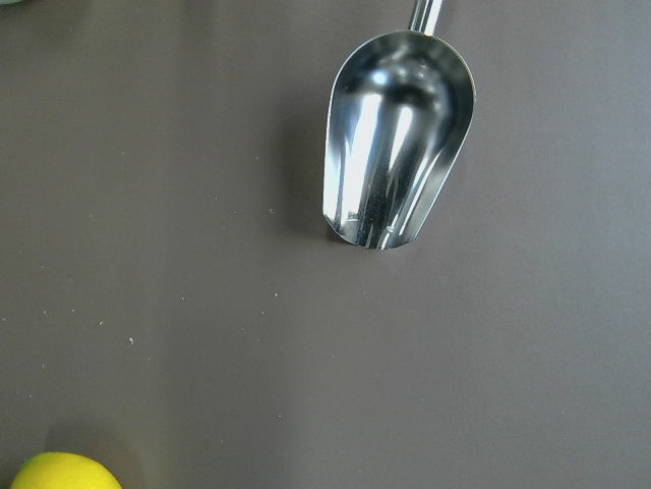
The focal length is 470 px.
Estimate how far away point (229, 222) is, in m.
0.353
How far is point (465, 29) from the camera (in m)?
0.359
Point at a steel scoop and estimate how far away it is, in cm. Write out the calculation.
Pixel: (403, 91)
Endpoints: (328, 113), (466, 132)
Span in the image = √((466 - 328)² + (132 - 113)²) = 139 px
Real span ≈ 9.4 cm
Depth = focal length · real span / span in the image = 470 · 9.4 / 139 = 31.8 cm
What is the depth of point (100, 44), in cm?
37.6
